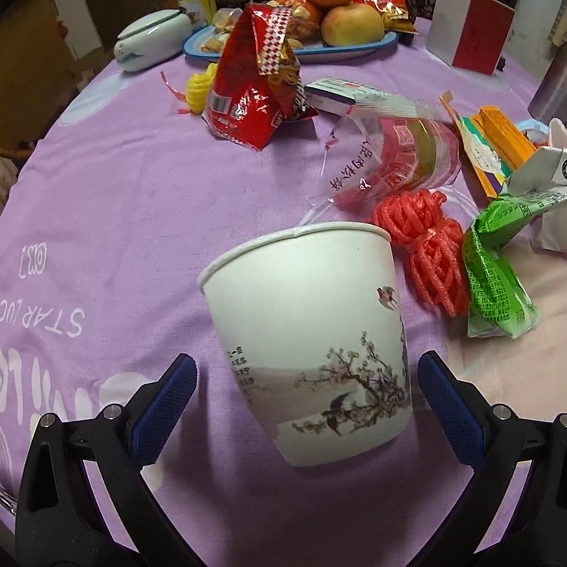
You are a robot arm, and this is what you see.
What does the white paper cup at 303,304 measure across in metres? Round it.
0.07 meters
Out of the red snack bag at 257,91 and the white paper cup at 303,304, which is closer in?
the white paper cup
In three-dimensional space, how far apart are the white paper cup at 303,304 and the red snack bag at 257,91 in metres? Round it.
0.15 meters
